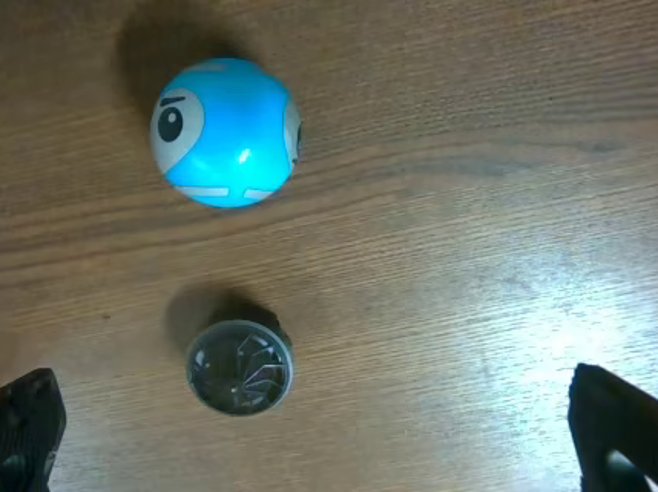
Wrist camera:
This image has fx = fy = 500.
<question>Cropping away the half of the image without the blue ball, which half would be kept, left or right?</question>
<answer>Left.</answer>
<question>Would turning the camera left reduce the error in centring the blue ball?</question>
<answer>Yes.</answer>
